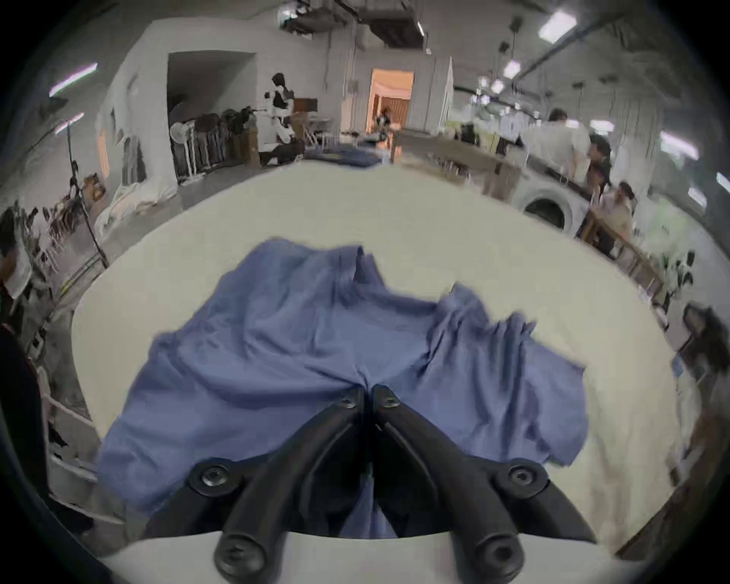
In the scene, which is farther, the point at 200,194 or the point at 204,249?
the point at 200,194

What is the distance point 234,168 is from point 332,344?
4.082 metres

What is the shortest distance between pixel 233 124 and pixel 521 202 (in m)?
4.374

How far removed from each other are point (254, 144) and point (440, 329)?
15.760 feet

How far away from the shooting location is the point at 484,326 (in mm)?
216

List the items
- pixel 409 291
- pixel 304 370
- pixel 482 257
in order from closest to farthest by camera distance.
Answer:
pixel 304 370, pixel 409 291, pixel 482 257

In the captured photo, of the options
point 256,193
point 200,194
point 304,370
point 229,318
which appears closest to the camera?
point 304,370

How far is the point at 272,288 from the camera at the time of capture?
21.1 centimetres

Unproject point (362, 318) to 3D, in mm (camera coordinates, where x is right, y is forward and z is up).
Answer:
(-3, 214, -25)

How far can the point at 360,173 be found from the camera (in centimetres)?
61.0

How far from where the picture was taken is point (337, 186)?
0.486 m

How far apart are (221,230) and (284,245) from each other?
0.158 meters

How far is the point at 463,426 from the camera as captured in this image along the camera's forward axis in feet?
0.448

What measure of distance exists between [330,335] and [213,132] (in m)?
4.676

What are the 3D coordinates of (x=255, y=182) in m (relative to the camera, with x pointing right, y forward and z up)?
(-0.292, 0.481, 0.294)

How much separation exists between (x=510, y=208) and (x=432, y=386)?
837 millimetres

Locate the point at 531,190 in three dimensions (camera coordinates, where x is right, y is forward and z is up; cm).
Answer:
(102.7, 97.8, 63.0)

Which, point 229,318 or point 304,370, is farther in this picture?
point 229,318

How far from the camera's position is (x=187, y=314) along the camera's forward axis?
0.187 metres

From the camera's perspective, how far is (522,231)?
50.1 centimetres

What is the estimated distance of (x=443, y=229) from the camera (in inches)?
15.23

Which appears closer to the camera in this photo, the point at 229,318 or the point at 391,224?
the point at 229,318

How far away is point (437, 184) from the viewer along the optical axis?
67.5 centimetres
